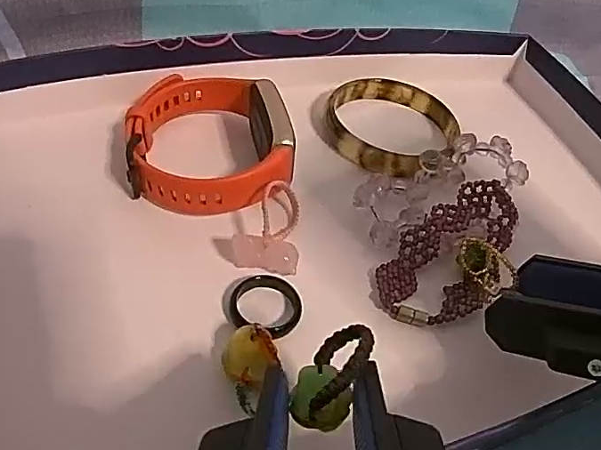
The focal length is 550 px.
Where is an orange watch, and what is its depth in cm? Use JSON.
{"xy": [175, 95], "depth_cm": 21.5}
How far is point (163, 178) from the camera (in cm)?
17.8
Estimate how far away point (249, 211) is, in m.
0.193
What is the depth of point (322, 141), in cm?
22.7
